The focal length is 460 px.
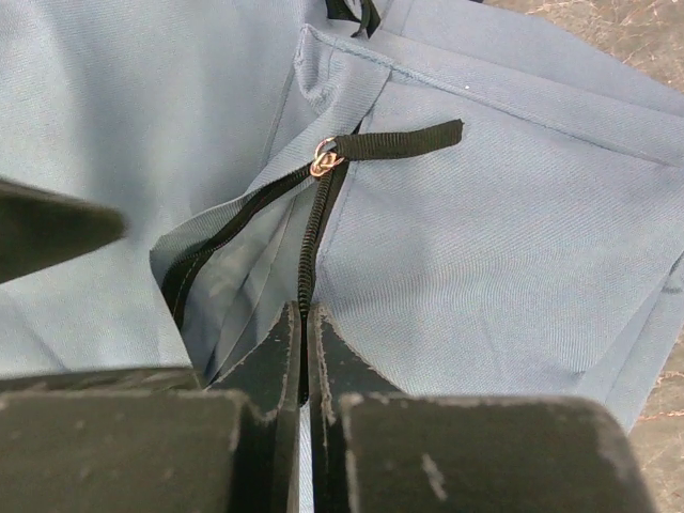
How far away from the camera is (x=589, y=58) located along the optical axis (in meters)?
0.28

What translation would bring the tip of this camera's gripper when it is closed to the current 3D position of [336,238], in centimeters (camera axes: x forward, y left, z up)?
(7.7, -0.9, 2.6)

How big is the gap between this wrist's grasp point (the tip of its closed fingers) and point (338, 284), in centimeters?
8.2

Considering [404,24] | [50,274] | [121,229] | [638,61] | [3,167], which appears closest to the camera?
[121,229]

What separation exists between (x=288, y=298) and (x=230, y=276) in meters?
0.03

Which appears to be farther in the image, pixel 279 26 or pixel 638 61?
pixel 638 61

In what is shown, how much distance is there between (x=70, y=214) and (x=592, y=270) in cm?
24.0

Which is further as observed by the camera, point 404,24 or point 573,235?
point 404,24

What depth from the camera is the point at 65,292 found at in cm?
24.3

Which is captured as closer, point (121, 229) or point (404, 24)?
point (121, 229)

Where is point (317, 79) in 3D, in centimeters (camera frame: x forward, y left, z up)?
(21.5, 1.1, 8.3)

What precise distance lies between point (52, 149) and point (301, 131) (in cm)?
12.6

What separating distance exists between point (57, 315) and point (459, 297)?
215 millimetres

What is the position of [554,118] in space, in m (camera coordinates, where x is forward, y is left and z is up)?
(0.231, -0.103, 0.067)

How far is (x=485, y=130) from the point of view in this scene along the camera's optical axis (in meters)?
0.23

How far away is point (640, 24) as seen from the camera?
13.16 inches

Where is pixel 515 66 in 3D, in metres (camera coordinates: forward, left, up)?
(0.267, -0.097, 0.107)

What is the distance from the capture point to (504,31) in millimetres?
276

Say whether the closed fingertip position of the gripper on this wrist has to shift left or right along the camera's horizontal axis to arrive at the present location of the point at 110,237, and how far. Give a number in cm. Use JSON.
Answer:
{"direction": "left", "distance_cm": 8.6}

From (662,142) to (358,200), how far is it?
152 mm

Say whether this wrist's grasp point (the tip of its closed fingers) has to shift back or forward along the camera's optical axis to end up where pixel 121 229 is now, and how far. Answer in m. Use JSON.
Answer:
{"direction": "forward", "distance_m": 0.040}

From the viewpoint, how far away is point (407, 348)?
0.777 feet

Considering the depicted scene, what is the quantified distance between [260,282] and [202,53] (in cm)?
12.0

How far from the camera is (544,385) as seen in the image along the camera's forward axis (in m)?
0.24

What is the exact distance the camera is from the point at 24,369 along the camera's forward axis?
239 mm

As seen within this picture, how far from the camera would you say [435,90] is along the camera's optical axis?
0.23 metres

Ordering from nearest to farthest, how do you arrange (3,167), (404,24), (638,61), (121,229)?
(121,229), (3,167), (404,24), (638,61)
